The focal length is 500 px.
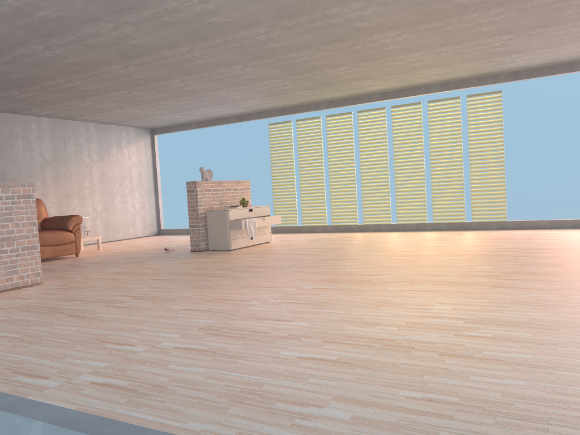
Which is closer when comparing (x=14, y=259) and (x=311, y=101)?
(x=14, y=259)

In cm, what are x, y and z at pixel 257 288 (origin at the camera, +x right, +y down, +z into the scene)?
(-27, 60, 425)

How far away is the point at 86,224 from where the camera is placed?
8912mm

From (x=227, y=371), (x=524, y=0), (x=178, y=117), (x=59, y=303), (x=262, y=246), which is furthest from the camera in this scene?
(x=178, y=117)

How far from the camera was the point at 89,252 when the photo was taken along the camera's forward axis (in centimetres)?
840

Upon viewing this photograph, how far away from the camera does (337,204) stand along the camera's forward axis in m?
9.51

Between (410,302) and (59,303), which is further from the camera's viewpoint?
(59,303)

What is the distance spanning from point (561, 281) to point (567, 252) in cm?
163

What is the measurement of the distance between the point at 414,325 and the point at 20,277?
4.05m

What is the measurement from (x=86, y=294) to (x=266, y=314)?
200 cm

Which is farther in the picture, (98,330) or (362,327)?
(98,330)

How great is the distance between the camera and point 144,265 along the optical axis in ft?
20.5

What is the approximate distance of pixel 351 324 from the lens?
2929mm

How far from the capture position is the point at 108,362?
2.51 m

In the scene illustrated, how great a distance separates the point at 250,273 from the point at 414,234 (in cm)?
400

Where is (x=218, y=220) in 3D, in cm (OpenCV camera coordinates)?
(-105, 4, 739)

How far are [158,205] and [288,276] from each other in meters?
7.60

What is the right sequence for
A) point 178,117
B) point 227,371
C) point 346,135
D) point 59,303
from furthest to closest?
point 178,117
point 346,135
point 59,303
point 227,371

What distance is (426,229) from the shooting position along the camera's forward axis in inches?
342

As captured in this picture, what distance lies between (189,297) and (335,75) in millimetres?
4527

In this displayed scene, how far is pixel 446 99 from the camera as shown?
331 inches

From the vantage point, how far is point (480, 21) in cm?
529

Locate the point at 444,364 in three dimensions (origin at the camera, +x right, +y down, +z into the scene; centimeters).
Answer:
(68, 64, 219)
